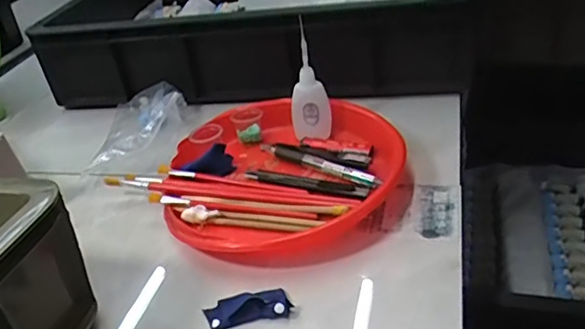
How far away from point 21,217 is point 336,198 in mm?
270

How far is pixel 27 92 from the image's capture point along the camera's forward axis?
88.5 centimetres

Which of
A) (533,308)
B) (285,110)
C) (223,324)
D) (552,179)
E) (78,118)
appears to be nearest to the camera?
(223,324)

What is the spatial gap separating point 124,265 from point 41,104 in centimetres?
45.1

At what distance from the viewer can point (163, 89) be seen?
69.0cm

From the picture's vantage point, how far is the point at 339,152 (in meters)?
0.579

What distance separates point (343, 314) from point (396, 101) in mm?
345

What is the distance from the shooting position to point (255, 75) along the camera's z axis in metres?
0.688

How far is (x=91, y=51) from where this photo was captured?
727mm

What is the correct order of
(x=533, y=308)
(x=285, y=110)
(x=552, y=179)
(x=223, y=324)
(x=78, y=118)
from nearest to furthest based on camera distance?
1. (x=223, y=324)
2. (x=533, y=308)
3. (x=285, y=110)
4. (x=78, y=118)
5. (x=552, y=179)

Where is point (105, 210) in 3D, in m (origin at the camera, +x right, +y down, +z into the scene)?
(-0.200, 0.049, 0.578)

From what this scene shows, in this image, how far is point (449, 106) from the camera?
2.168 feet

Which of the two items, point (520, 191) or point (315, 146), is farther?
point (520, 191)

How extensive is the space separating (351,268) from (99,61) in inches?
18.95

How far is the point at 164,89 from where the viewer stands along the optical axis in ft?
2.283

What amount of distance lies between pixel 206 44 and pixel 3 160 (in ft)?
0.933

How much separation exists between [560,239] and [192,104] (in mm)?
553

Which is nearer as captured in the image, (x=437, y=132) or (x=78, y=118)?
(x=437, y=132)

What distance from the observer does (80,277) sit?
0.425 m

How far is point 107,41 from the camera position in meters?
0.713

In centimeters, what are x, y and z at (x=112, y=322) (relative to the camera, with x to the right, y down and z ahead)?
(-14.5, 12.7, 43.5)

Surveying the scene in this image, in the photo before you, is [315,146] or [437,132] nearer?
[315,146]

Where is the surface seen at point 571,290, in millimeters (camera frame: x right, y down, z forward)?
(356, 161, 692)
